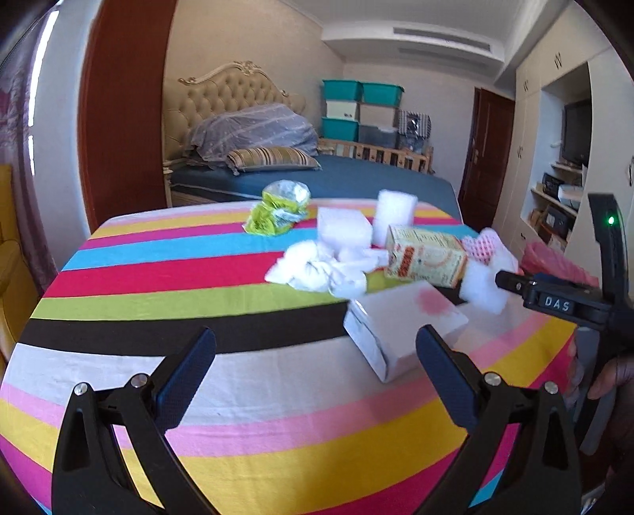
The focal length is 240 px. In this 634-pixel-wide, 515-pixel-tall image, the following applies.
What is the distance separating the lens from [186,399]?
0.228 ft

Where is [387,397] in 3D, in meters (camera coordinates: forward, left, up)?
(0.154, -0.052, -0.101)

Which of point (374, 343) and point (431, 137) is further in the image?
point (431, 137)

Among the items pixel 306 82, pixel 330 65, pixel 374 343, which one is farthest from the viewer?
pixel 330 65

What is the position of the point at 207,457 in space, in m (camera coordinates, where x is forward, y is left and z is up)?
(0.102, 0.068, -0.121)

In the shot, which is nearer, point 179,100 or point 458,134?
point 179,100

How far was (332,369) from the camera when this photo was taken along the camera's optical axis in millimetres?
174

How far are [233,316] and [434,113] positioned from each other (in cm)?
434.3

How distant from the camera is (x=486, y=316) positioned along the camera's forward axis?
23.3 cm

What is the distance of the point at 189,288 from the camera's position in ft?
0.781

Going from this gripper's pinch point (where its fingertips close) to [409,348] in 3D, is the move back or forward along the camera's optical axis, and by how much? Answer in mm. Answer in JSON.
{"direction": "forward", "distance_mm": 23}

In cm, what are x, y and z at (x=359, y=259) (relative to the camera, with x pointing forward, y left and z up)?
(25.2, -4.5, 0.1)

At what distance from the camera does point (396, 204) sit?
310 mm

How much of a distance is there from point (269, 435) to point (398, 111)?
3628 mm

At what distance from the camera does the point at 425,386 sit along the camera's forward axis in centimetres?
16.1

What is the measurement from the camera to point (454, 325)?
0.568 feet

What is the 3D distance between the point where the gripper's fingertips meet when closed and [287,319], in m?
0.092

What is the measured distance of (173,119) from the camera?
4.582 feet

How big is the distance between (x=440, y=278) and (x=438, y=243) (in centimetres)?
4.3

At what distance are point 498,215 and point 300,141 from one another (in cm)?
239.7

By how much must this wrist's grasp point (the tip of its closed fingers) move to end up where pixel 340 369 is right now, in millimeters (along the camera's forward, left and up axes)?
(44, -18, -49)

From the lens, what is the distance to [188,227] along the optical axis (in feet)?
1.198

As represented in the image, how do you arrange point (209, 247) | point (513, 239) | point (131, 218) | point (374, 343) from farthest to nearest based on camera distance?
point (513, 239)
point (131, 218)
point (209, 247)
point (374, 343)

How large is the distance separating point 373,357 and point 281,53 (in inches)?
130.05

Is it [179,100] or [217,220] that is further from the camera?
[179,100]

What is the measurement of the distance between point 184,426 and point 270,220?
0.960 ft

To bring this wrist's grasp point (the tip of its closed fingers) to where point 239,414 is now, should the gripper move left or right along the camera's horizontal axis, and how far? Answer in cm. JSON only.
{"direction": "left", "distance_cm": 5.1}
